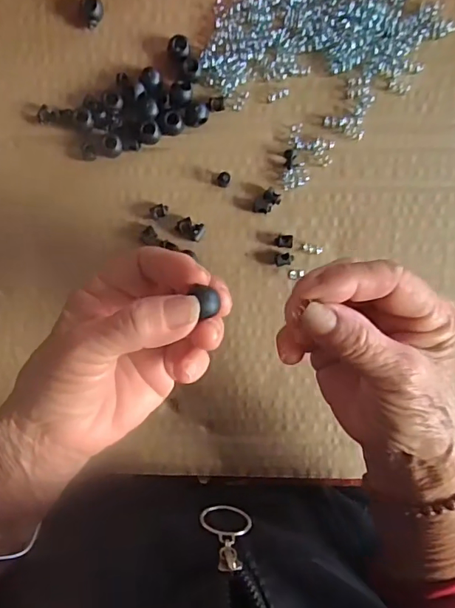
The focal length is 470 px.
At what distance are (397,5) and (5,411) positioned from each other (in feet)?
1.12

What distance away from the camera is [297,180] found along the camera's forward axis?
0.33 metres

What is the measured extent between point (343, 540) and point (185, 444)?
0.13 m

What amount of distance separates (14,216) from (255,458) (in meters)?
0.24

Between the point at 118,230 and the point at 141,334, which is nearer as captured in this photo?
the point at 141,334

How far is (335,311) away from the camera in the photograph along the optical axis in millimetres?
216

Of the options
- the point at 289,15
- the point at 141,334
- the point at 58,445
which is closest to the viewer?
the point at 141,334

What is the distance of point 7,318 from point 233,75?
229 mm

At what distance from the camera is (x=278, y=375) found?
0.33m

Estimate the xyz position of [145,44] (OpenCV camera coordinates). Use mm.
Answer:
(-56, -174, 329)

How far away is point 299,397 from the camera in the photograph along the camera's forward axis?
33.1cm

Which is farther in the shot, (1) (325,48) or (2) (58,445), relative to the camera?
(1) (325,48)

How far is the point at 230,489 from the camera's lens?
33.3 cm

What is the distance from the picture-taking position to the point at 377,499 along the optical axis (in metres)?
0.28

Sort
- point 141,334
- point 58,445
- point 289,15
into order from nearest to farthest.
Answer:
1. point 141,334
2. point 58,445
3. point 289,15

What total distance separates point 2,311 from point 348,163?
0.26 meters

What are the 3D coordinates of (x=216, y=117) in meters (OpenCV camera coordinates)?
(-0.008, -0.125, 0.328)

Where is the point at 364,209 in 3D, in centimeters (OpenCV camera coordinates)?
(9.3, -6.3, 33.3)

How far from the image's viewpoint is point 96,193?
331 millimetres

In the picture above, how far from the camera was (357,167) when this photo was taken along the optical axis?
0.33 m

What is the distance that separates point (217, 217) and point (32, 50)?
6.62 inches

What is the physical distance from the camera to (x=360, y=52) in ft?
1.07

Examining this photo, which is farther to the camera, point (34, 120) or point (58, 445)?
point (34, 120)
